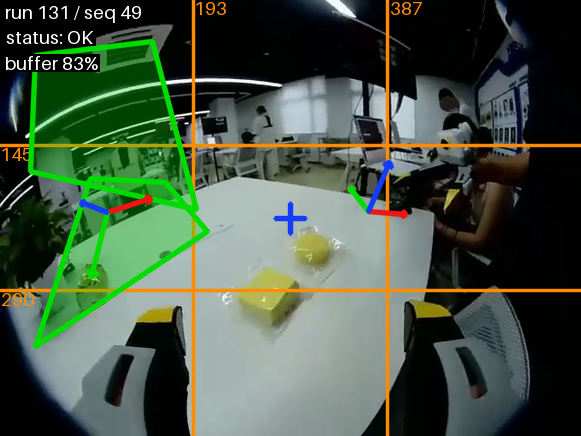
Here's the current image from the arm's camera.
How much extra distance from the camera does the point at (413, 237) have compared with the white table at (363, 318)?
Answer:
19.7cm.
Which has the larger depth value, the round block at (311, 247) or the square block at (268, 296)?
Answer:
The round block.
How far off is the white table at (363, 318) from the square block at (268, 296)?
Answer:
16.2cm.
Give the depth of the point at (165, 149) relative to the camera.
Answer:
260.2cm.
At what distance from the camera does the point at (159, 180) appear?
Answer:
239.4cm.
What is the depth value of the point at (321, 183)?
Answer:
360.7cm.
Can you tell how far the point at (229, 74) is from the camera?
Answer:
349.8cm.
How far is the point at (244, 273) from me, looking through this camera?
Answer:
39.7cm.
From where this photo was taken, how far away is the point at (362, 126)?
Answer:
78.9cm.
